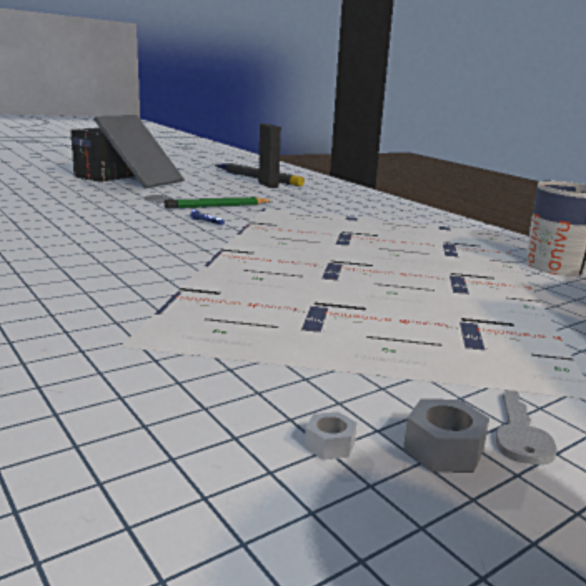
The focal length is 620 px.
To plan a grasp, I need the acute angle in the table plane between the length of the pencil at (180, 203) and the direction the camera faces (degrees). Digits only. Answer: 63
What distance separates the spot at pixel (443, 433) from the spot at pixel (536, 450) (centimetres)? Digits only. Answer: 4
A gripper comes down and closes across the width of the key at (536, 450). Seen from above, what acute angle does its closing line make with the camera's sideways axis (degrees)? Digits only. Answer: 11
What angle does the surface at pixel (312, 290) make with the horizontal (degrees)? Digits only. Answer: 0
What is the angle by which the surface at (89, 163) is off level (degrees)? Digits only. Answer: 90
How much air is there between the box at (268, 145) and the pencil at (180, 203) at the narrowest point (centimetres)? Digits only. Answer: 8
